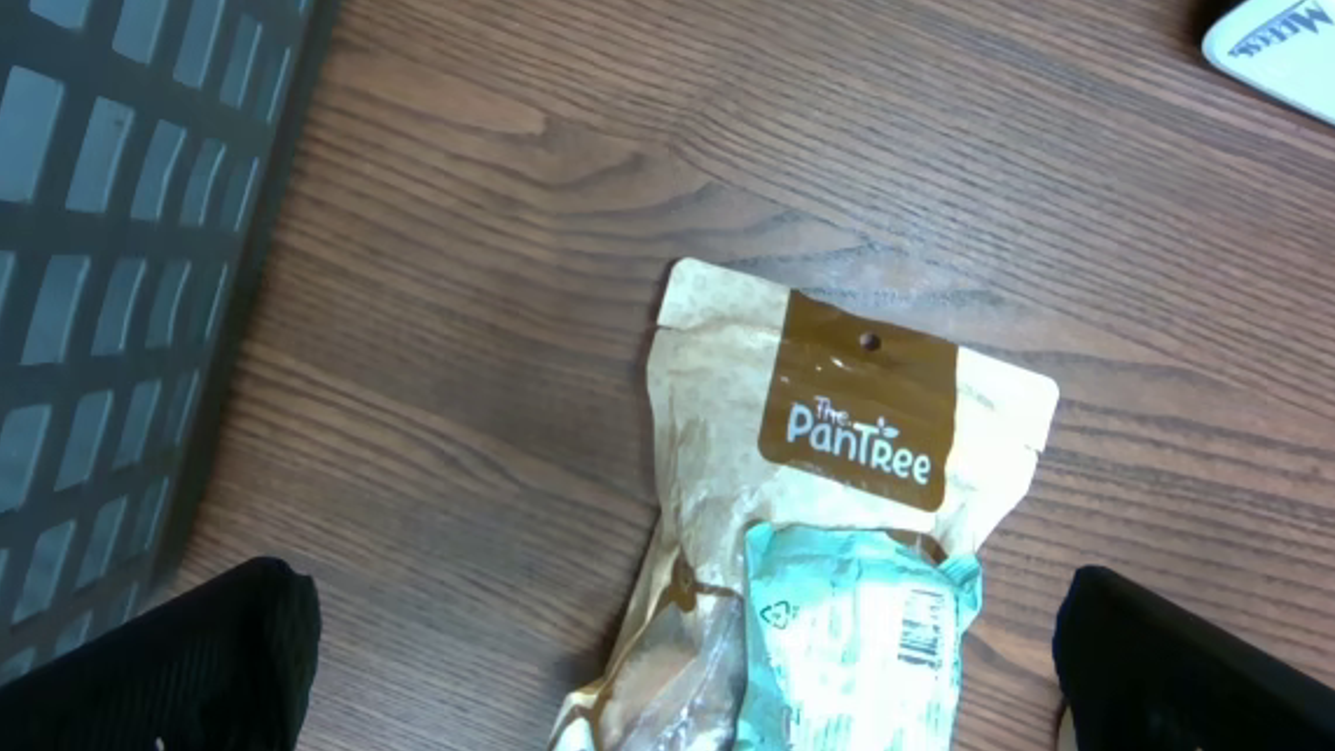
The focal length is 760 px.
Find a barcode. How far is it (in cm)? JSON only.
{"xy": [920, 642], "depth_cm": 23.6}
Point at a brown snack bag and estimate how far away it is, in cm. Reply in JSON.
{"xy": [838, 424], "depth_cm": 25.8}
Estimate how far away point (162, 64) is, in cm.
18.1
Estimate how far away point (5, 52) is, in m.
0.138
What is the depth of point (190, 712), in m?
0.076
